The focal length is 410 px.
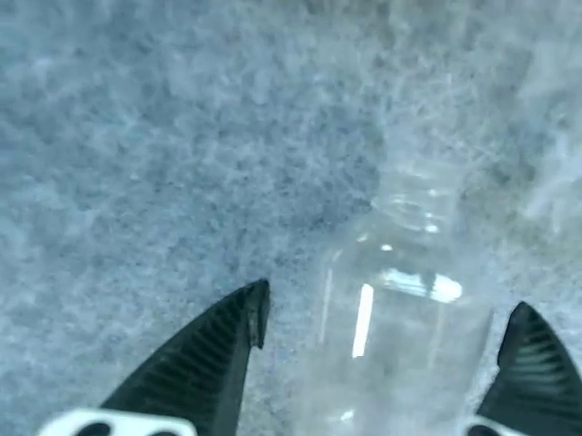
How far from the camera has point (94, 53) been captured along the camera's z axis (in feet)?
0.310

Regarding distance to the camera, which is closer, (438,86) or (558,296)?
(438,86)

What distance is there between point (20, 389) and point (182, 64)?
0.100 meters

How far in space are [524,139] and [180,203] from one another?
9.3cm

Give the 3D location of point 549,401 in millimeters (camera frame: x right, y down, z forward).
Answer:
(49, 36, 81)

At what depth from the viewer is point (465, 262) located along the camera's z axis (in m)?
0.119

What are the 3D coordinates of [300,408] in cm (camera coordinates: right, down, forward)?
(0.0, 5.9, 12.7)

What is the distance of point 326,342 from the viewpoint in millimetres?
122

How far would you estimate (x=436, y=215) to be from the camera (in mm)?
114

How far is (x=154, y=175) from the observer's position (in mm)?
103

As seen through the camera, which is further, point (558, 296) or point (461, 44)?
point (558, 296)

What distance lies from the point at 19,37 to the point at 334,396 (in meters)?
0.124

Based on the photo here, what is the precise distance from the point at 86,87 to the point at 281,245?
6.1 centimetres

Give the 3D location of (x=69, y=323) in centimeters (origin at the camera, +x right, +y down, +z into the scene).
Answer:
(-6.3, 2.8, 11.1)

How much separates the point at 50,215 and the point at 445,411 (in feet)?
0.408

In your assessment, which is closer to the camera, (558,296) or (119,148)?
(119,148)

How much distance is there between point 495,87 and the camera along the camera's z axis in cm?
10.6

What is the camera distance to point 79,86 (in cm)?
9.6

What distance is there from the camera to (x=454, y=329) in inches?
4.85

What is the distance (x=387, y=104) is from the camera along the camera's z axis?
0.342 ft

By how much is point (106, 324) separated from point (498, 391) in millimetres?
98
